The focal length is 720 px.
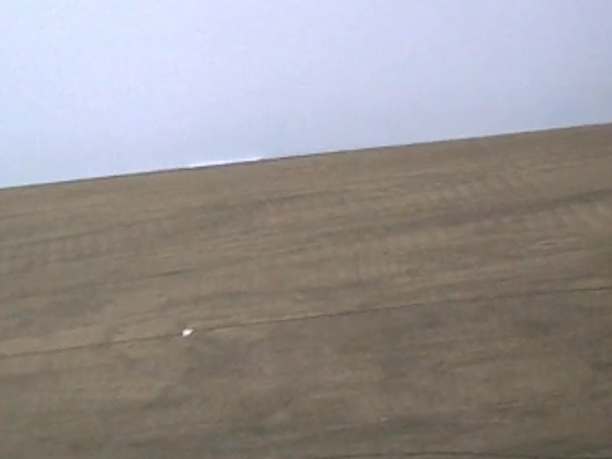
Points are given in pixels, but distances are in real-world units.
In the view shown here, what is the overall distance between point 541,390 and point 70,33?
0.343 m

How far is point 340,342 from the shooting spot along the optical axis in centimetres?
30.5

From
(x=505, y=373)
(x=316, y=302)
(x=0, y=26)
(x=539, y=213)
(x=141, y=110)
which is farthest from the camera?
(x=141, y=110)

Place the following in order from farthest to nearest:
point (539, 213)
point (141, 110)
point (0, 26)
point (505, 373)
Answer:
point (141, 110)
point (0, 26)
point (539, 213)
point (505, 373)

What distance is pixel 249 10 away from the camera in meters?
0.446

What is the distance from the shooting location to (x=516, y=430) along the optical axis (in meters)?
0.254

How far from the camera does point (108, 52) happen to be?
45.2 centimetres

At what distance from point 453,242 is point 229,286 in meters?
0.117

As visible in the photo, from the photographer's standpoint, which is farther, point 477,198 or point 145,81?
point 145,81

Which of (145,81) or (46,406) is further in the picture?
(145,81)

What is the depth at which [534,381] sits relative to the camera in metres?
0.276

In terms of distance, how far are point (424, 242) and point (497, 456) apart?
0.143m

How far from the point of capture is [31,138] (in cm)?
47.6

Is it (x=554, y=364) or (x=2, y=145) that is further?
(x=2, y=145)

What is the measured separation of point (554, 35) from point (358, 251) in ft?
0.726

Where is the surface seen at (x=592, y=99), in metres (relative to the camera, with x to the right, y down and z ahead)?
(0.201, -0.090, 0.498)

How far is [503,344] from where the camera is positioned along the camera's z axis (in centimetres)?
29.5

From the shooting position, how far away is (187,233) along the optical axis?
0.396 m

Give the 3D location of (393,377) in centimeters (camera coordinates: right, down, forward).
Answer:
(3.6, 6.0, 28.4)

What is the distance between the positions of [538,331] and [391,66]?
233 millimetres

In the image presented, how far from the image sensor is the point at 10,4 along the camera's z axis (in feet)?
1.417

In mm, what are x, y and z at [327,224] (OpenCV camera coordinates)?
(12, -3, 392)

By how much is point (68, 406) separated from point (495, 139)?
31.4 centimetres
